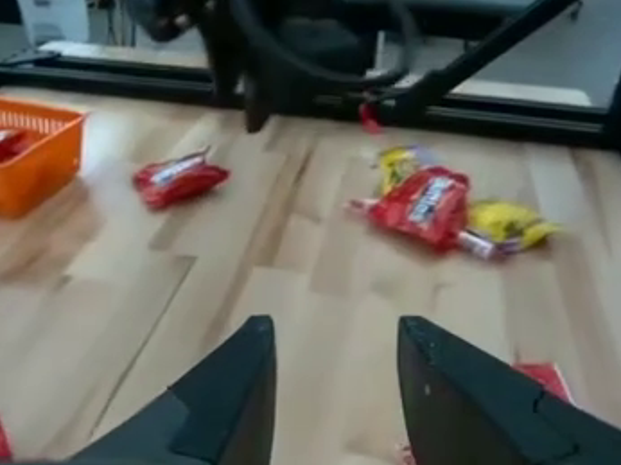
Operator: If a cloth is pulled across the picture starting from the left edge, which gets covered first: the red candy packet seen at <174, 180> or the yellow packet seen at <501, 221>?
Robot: The red candy packet.
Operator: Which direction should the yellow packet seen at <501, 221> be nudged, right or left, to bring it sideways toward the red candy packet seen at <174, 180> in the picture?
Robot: Left.
